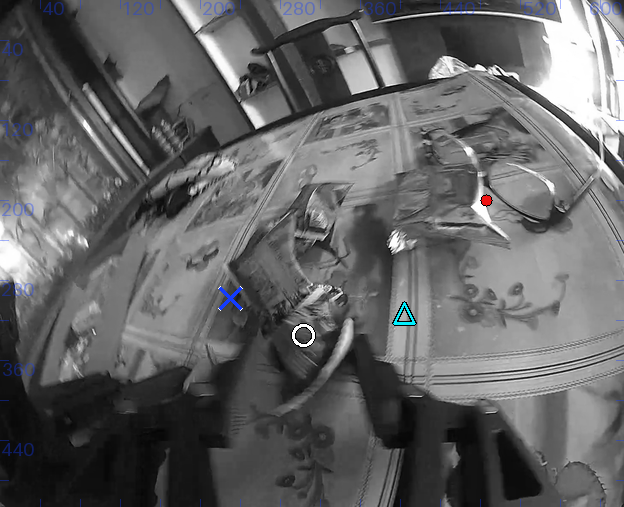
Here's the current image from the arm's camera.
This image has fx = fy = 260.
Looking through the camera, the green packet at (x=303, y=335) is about 119 millimeters away.
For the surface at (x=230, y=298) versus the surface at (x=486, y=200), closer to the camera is the surface at (x=486, y=200).
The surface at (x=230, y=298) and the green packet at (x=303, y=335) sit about 93 millimeters from each other.
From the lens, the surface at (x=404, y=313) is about 129 millimeters away.
